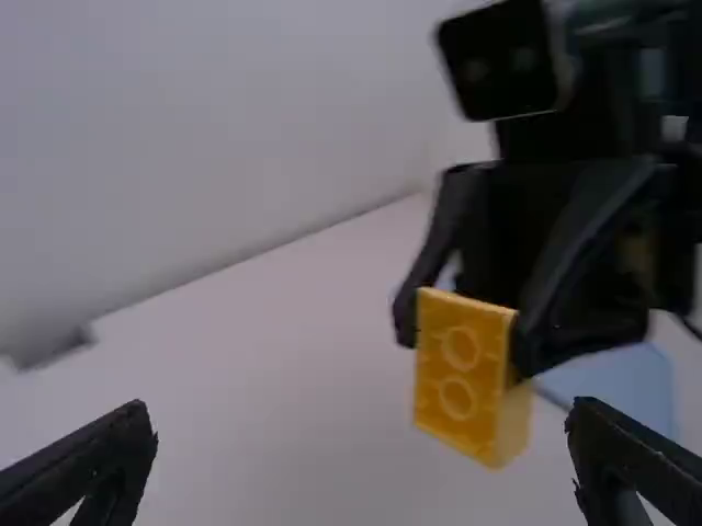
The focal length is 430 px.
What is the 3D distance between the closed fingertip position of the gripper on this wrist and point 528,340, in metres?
0.05

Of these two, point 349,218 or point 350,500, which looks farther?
point 349,218

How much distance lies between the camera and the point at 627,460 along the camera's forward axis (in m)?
0.07

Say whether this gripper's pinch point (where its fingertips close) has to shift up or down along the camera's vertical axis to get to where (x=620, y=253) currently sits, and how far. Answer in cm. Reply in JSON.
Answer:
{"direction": "up", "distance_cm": 3.9}

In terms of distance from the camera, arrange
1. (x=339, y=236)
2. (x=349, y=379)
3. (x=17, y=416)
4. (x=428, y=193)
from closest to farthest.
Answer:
1. (x=17, y=416)
2. (x=349, y=379)
3. (x=339, y=236)
4. (x=428, y=193)

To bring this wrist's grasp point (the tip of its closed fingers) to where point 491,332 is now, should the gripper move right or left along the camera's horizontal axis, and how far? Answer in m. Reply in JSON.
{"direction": "right", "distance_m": 0.034}

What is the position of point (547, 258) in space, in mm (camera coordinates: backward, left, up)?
(-125, -55, 3)

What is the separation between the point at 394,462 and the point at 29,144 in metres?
0.40

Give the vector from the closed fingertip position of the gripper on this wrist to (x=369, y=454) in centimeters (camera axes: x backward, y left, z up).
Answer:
(-29.2, -0.7, -13.5)

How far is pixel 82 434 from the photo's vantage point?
0.244 feet

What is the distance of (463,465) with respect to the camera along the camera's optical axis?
40.6cm

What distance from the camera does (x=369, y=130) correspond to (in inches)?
28.38

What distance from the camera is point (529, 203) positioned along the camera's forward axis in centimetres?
16.7

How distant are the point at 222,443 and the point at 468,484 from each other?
223mm

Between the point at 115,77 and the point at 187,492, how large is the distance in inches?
13.26

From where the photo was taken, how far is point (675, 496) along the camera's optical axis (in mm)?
64

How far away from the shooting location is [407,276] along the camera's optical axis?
146 millimetres

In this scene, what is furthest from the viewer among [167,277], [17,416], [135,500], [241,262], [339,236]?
[339,236]

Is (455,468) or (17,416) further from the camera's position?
(455,468)

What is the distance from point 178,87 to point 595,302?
406mm

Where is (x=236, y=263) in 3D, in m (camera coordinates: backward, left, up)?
(-0.579, 0.168, 0.005)

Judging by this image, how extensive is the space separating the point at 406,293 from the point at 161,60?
36.3 cm

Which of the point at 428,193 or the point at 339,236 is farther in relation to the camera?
the point at 428,193

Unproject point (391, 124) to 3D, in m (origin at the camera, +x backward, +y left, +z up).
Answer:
(-0.767, -0.055, 0.256)

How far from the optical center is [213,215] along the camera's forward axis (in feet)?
1.73

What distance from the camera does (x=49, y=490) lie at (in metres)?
0.06

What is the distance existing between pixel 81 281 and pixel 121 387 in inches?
4.85
